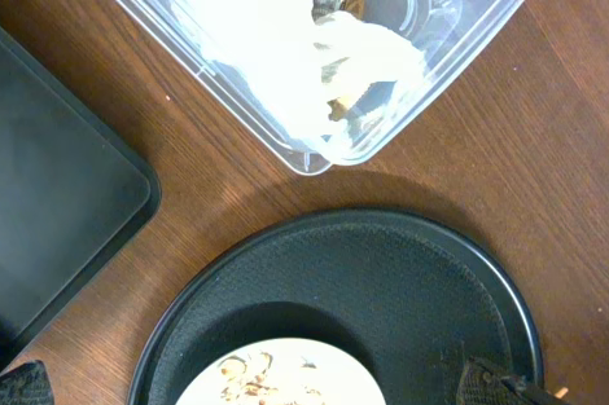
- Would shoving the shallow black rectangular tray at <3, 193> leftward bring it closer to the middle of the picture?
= no
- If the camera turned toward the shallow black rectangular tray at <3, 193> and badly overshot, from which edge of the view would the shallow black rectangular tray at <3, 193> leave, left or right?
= right
